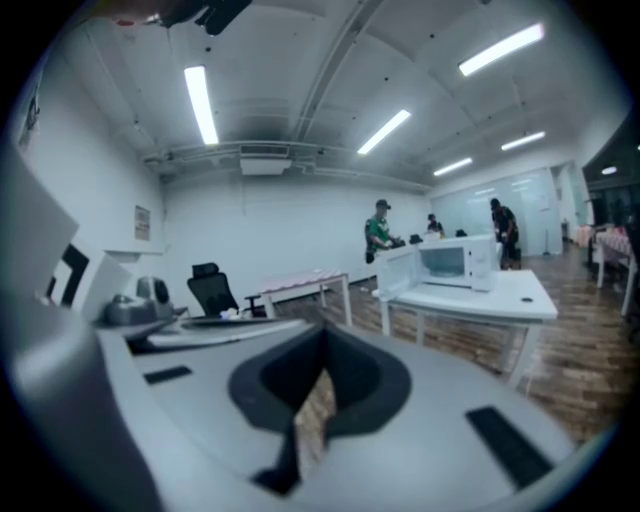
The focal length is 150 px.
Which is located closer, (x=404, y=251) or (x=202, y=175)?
(x=404, y=251)

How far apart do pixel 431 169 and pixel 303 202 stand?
4.886m

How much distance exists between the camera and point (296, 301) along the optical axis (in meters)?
3.104

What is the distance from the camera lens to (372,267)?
409.0 centimetres

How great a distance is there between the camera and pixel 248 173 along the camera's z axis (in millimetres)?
2796

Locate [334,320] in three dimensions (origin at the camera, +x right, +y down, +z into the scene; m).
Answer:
(0.156, 1.029, 2.109)

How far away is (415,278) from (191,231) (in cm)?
376.7

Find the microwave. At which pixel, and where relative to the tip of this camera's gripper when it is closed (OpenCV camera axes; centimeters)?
(455, 263), offset (89.4, 3.1, 71.8)

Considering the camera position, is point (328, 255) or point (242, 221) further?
point (328, 255)

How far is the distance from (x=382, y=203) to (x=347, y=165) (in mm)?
1828

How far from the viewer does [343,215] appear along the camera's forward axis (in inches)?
151.47

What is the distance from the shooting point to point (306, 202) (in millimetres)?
3494

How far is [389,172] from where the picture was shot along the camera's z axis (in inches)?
167.78

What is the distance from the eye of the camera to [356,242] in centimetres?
393.6

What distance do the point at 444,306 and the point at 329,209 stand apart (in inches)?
135.84

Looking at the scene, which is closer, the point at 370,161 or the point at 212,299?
the point at 212,299

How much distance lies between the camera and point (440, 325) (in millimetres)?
1397

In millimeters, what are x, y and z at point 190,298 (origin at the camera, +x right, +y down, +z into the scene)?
(-2731, 971, 2411)
